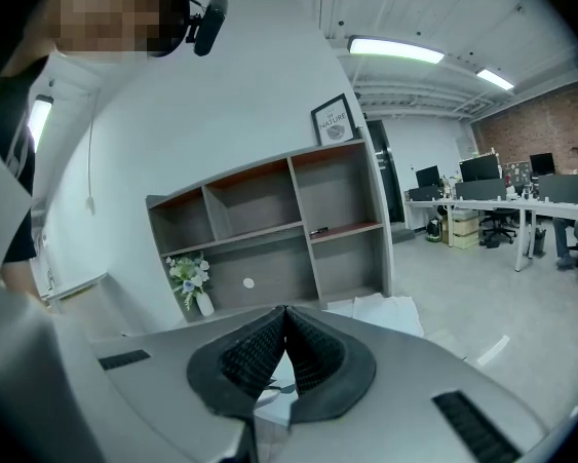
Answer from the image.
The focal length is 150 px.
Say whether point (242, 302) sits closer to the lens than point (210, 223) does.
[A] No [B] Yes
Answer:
A
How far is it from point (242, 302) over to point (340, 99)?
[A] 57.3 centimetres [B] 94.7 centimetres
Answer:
B
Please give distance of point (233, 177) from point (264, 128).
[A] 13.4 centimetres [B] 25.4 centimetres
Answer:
B
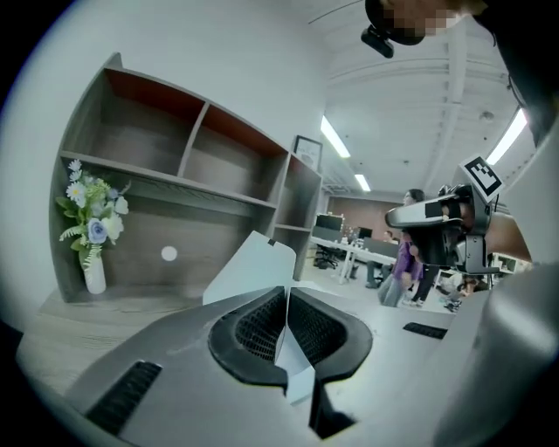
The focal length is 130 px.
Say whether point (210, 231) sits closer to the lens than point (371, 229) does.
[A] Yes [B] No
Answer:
A
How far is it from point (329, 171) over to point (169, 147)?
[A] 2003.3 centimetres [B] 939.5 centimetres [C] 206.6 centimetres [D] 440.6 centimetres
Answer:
D
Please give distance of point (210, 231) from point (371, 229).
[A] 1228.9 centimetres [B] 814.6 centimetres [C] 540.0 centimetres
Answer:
C
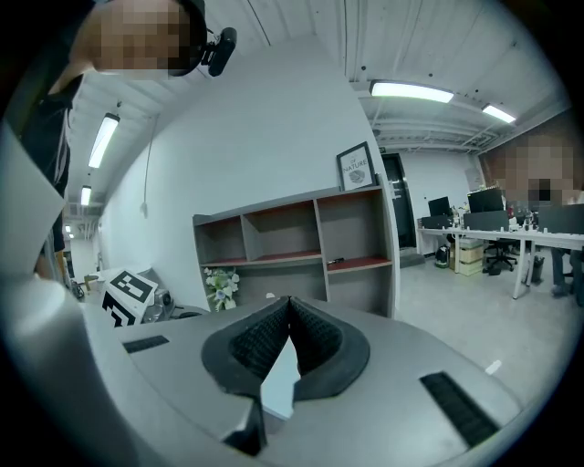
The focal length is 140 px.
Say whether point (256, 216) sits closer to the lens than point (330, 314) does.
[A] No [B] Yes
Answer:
A
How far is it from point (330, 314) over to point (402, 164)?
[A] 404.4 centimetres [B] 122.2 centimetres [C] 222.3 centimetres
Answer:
A
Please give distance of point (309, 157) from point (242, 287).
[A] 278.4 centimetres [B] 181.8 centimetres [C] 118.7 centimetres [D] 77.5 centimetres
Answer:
D
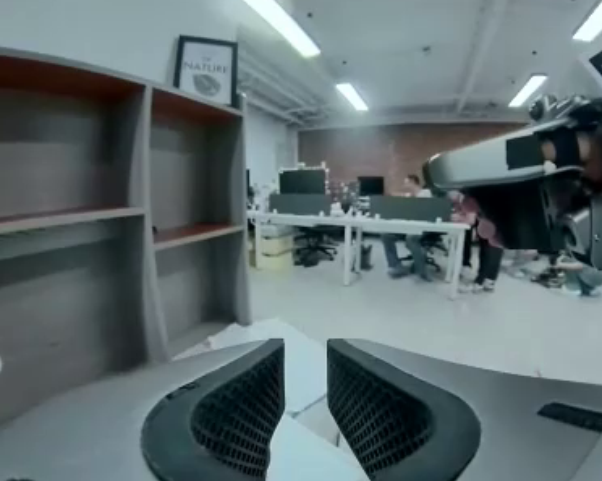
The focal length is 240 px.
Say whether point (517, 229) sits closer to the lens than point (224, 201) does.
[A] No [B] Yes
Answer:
B
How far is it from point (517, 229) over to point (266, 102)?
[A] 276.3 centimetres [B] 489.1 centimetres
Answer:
B
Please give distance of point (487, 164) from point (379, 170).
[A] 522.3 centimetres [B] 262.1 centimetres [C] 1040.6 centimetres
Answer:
A
